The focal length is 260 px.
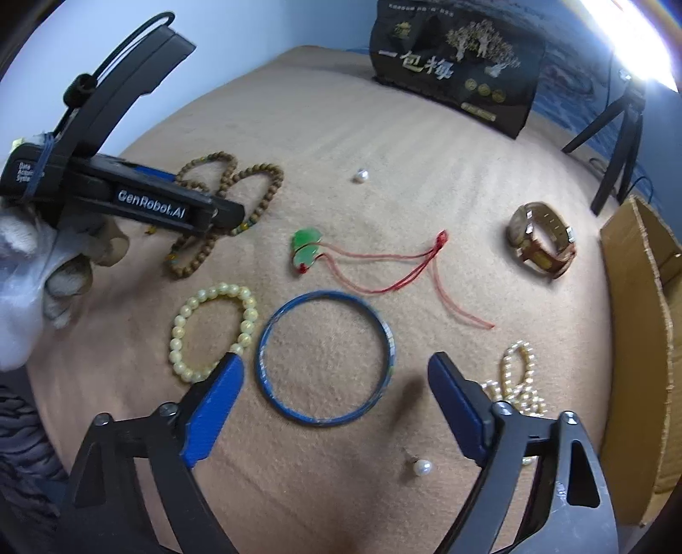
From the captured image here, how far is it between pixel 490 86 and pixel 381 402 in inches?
13.72

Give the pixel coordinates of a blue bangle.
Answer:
(323, 421)

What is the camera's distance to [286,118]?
24.8cm

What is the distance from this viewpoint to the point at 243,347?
0.434ft

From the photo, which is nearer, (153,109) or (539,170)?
(539,170)

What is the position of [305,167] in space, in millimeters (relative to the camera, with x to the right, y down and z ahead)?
(-25, -96, 201)

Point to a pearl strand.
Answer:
(517,375)

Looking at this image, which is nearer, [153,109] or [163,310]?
[163,310]

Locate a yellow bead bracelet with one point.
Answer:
(177, 336)

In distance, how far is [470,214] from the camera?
170 millimetres

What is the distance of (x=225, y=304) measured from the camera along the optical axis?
14.7 cm

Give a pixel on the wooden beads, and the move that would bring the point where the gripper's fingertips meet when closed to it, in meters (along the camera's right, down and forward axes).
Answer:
(273, 170), offset (-0.053, -0.130, 0.070)

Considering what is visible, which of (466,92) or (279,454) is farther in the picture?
(466,92)

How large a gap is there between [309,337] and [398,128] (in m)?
0.222

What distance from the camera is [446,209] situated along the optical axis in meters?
0.173

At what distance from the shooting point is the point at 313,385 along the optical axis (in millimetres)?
123

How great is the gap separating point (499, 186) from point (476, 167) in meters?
0.029

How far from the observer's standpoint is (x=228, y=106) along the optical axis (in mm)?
285

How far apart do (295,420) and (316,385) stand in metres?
0.021

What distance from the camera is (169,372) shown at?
0.422 feet

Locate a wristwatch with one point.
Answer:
(541,238)

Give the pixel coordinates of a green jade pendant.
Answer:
(307, 247)

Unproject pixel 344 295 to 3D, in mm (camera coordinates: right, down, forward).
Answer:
(5, 7, 143)
